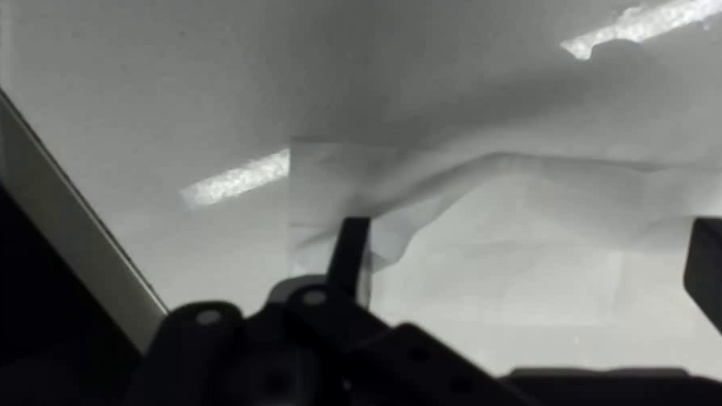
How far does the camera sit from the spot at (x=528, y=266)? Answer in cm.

18.0 centimetres.

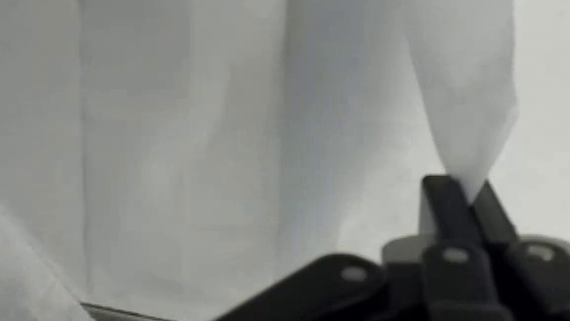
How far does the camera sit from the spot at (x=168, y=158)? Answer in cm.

20.4 centimetres.

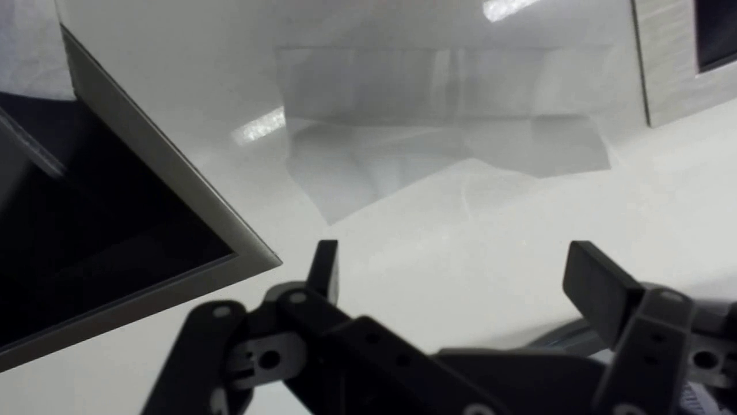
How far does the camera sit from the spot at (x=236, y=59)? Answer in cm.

16.0 centimetres.

